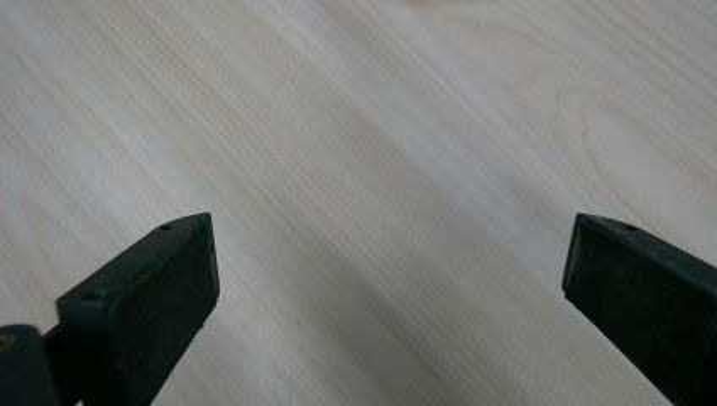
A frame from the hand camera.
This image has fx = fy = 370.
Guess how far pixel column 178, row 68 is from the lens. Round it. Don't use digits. sixteen centimetres
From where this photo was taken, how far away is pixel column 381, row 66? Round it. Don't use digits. sixteen centimetres
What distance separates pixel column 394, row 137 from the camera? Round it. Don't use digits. fifteen centimetres
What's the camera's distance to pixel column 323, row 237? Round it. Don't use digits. fourteen centimetres
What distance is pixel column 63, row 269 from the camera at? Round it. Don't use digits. fourteen centimetres
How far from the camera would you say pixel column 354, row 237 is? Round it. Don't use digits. fourteen centimetres
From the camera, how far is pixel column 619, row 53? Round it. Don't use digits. sixteen centimetres
